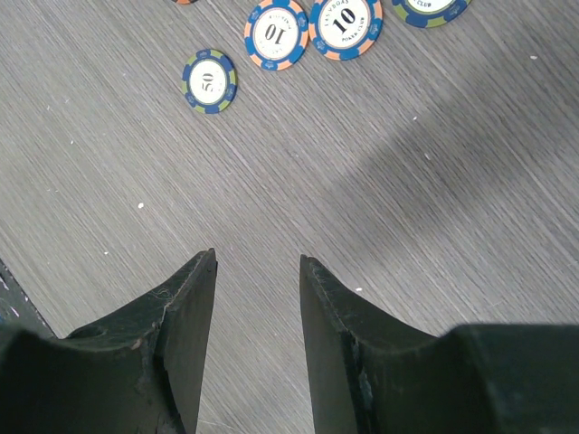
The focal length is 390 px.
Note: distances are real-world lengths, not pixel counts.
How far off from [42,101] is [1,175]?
0.317ft

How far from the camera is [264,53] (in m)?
0.233

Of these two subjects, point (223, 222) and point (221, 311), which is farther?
point (221, 311)

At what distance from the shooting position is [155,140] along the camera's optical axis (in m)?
0.278

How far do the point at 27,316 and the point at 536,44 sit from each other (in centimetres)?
47.1

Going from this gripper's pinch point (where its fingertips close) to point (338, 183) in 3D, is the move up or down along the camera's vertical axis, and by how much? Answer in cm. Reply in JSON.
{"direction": "up", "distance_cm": 3.8}

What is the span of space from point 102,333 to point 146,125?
23.5 cm

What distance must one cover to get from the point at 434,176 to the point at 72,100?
0.269 m

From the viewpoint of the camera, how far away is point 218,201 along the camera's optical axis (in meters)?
0.272

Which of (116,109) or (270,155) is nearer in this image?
(270,155)

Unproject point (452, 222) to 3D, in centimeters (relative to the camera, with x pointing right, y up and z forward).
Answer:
(9.0, -0.3, 22.4)

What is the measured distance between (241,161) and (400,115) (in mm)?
103

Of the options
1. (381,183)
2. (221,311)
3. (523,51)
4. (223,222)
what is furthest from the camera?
(221,311)

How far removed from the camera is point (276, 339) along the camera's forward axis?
28.4cm

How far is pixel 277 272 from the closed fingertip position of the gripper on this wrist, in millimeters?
123

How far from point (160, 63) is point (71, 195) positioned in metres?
0.143

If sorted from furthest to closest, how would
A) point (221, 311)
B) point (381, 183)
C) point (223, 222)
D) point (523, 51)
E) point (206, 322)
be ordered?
point (221, 311) → point (223, 222) → point (381, 183) → point (523, 51) → point (206, 322)

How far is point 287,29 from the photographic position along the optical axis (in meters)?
0.226

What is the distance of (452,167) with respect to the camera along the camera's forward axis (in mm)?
217

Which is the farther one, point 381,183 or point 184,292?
point 381,183

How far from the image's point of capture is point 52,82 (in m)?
0.297

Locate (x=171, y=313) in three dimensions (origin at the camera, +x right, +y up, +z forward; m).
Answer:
(-0.027, -0.022, 0.086)

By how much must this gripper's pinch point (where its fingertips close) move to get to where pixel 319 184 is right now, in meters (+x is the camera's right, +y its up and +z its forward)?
(0.031, 0.037, 0.095)

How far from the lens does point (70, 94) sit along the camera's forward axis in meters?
0.294

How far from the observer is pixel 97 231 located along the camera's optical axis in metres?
0.320

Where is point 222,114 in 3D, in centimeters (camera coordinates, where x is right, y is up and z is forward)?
(-4.5, 6.7, 25.5)

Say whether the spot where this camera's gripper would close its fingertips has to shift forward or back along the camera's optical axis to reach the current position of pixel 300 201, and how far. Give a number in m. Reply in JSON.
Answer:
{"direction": "forward", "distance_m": 0.102}
